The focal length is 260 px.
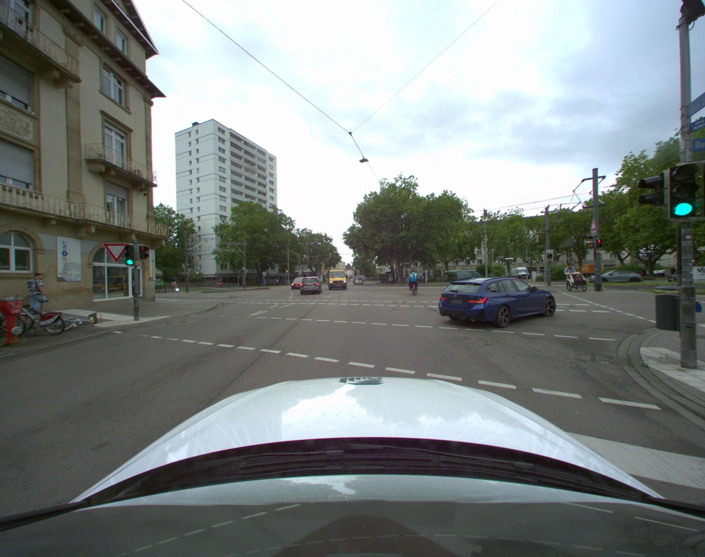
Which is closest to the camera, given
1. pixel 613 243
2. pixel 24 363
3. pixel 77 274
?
pixel 24 363

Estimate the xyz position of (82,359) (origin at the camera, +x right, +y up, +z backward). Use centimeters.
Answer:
(-578, -171, -555)

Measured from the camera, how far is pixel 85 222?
536 inches

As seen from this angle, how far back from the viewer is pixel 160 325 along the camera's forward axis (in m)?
9.51

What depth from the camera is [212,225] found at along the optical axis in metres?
72.8

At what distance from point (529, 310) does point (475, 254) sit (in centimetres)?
7527

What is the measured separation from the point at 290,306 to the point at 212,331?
21.9 ft

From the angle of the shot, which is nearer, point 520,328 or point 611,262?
point 520,328

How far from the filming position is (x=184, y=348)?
243 inches

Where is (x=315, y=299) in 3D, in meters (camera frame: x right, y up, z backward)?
(-2.90, -1.54, -18.11)

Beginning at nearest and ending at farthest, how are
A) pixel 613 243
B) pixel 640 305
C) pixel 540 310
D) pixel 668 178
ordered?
pixel 668 178 < pixel 540 310 < pixel 640 305 < pixel 613 243

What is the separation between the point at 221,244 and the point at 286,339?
77.9 m

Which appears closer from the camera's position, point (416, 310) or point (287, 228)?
point (416, 310)

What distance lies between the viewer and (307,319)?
9635 mm

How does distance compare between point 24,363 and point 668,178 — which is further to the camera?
point 24,363

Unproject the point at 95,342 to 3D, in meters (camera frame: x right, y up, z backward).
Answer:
(-7.19, -1.76, -7.22)

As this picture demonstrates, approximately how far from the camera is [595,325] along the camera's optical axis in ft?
25.5

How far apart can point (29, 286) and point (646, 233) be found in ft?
191

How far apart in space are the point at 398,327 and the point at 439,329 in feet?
3.94

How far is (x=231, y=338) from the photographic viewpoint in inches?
273

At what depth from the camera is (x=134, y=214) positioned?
17911mm

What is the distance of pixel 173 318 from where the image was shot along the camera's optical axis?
1154 centimetres

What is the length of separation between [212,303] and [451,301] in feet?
53.7
